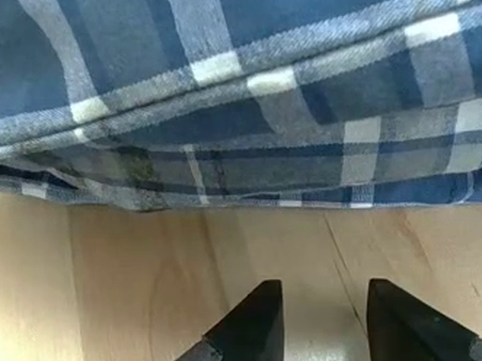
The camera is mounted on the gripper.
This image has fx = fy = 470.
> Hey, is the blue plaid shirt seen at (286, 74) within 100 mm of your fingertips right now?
Yes.
